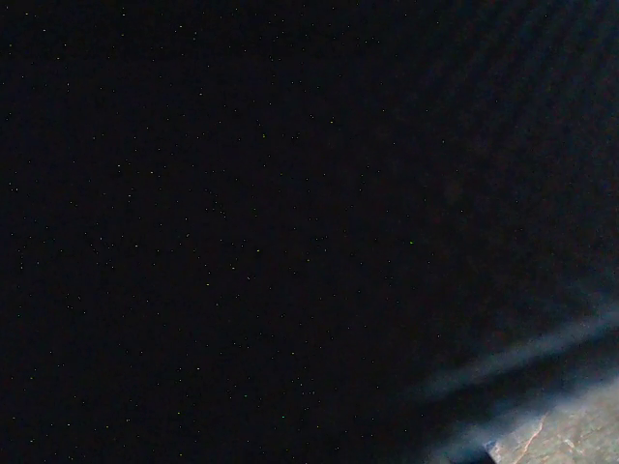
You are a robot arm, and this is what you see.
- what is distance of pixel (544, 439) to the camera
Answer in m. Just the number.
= 0.193
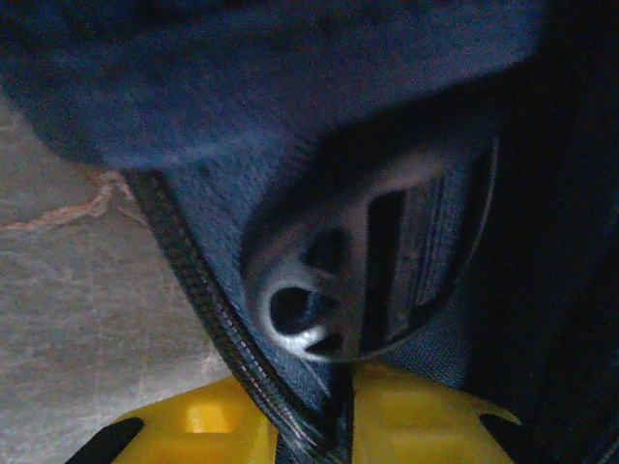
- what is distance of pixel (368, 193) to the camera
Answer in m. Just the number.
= 0.063
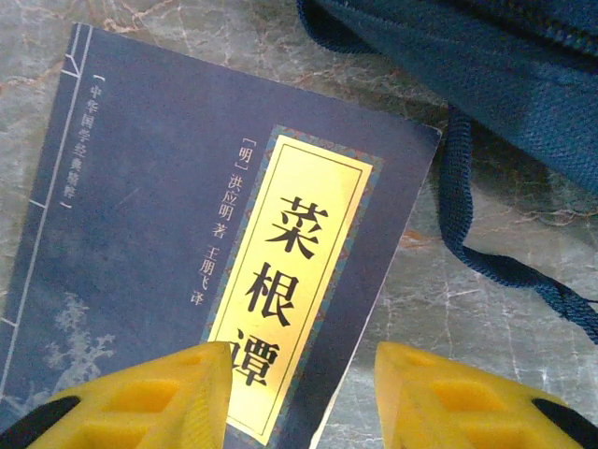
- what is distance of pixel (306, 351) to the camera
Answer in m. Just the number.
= 0.116
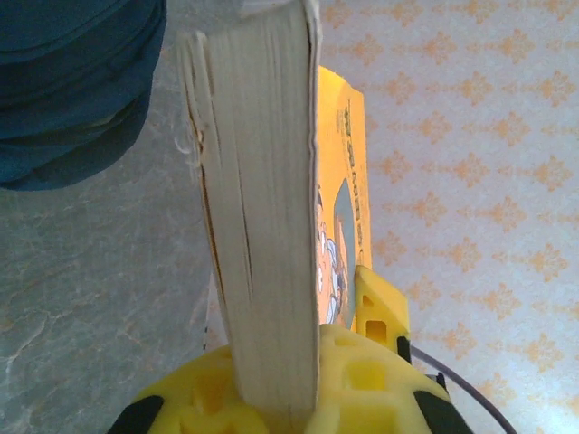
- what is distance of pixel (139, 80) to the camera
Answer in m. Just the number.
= 0.247
